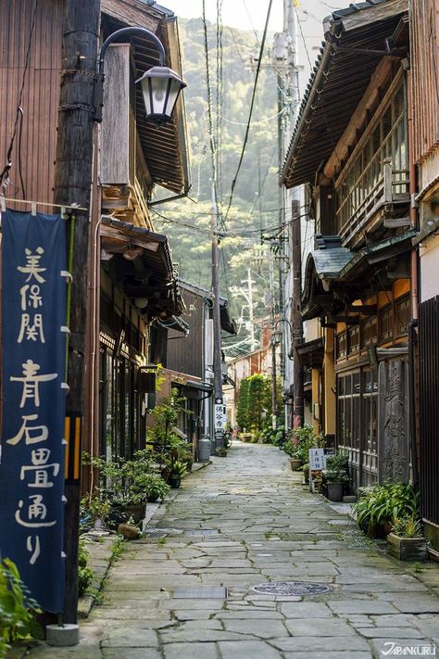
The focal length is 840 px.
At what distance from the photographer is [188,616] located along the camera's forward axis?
8.70 metres

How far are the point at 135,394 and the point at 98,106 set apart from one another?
16.1 meters

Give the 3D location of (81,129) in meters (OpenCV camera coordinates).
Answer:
(-1.32, -1.92, 8.07)

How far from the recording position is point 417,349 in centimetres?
1334

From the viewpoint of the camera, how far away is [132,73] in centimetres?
1559

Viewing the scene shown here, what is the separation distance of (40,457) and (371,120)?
487 inches

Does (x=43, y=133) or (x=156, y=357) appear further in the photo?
(x=156, y=357)

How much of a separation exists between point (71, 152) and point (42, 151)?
5.34 metres

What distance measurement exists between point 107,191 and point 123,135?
101 centimetres

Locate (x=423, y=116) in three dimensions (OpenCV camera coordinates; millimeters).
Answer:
(3036, -3166, 12516)

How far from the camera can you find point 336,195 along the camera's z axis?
75.5 ft

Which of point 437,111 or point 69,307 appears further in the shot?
point 437,111

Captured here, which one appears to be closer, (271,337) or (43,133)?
(43,133)

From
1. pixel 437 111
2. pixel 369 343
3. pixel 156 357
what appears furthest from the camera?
pixel 156 357

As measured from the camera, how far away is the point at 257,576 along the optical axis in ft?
36.2

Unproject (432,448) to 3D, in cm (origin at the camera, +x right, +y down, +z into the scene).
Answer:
(306, 170, 1207)

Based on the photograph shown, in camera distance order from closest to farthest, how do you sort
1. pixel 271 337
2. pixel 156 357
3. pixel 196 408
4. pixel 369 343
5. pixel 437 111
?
pixel 437 111 → pixel 369 343 → pixel 156 357 → pixel 196 408 → pixel 271 337

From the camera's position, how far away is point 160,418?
25.4 m

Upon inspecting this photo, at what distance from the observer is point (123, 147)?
47.4 feet

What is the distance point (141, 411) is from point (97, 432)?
10776 mm

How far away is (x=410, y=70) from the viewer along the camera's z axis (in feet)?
45.4

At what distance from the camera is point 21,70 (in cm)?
1328

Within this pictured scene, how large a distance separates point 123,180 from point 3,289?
7265 millimetres
